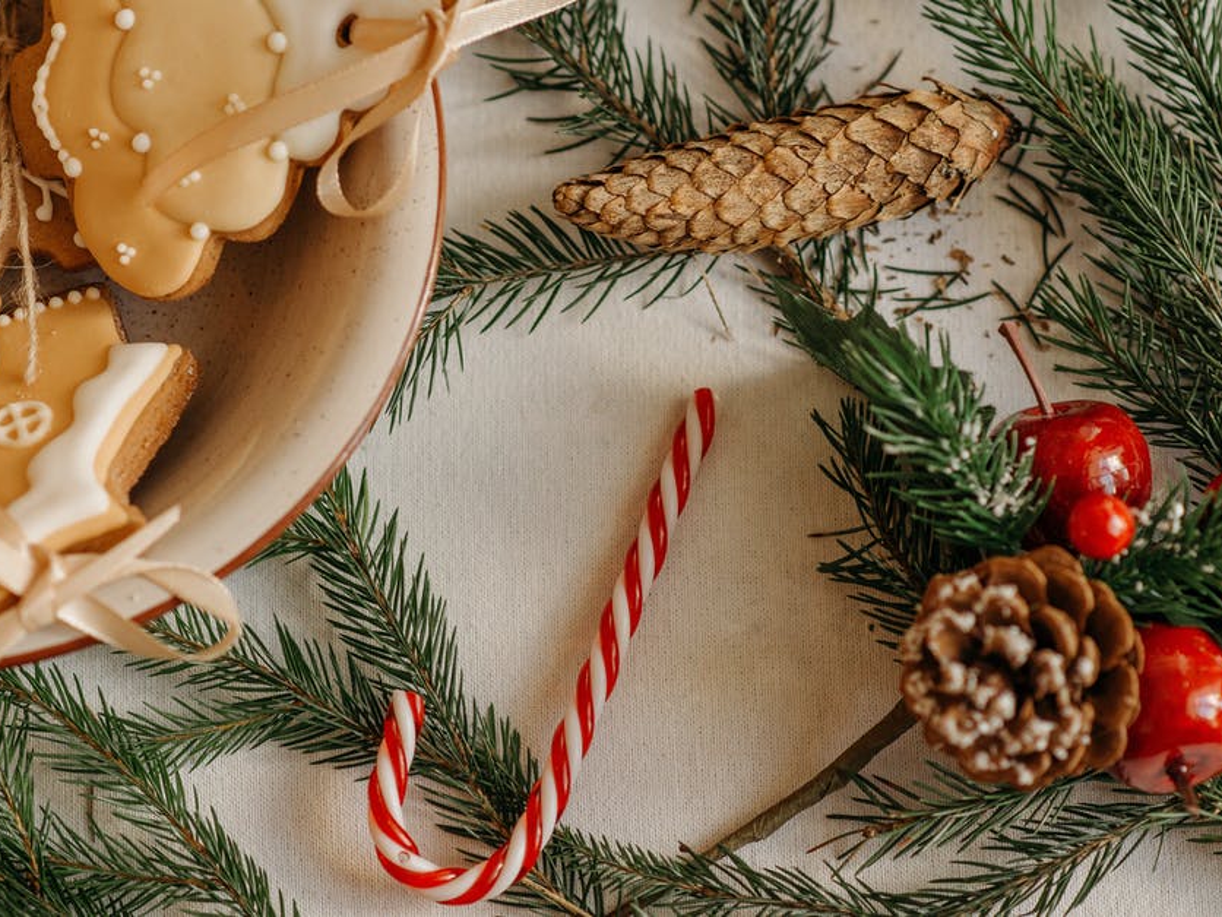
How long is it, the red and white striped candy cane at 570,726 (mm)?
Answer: 140 mm.
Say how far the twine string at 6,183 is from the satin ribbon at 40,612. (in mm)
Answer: About 108 mm.
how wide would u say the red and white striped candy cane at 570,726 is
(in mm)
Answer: I'd say 48 mm.
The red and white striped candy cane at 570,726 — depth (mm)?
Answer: I'd say 436 mm.
